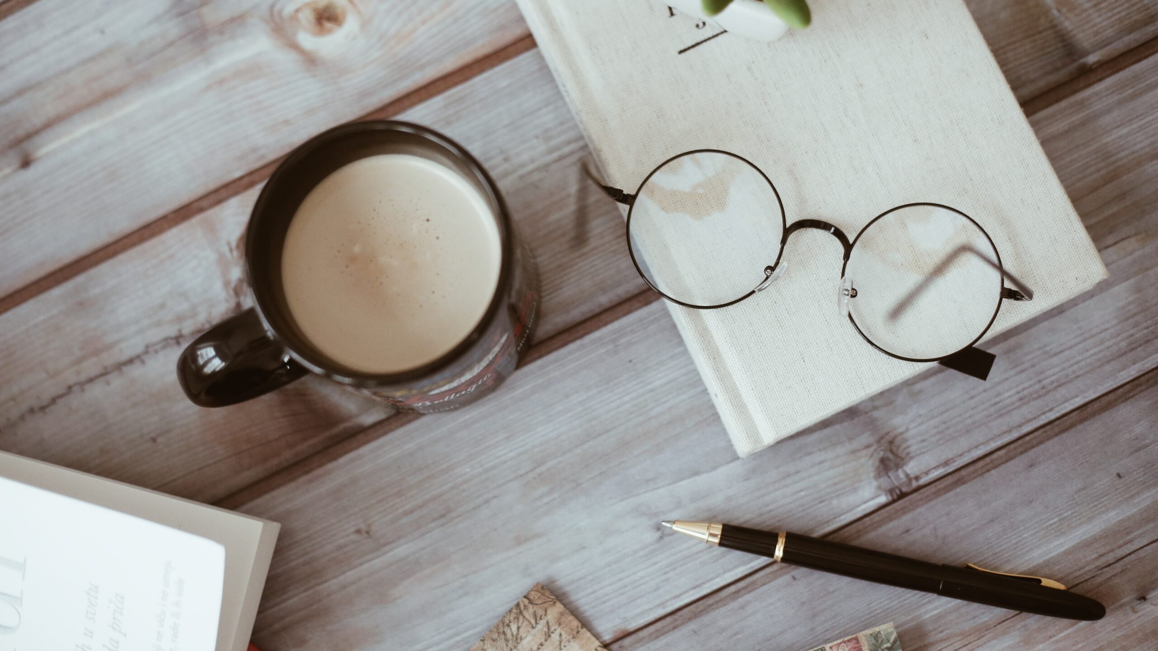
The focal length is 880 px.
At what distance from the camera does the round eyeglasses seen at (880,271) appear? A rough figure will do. 27 cm
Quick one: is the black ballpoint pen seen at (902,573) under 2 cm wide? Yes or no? Yes
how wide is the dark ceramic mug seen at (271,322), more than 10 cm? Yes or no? No
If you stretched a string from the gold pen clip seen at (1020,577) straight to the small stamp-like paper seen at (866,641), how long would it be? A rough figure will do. 5 cm
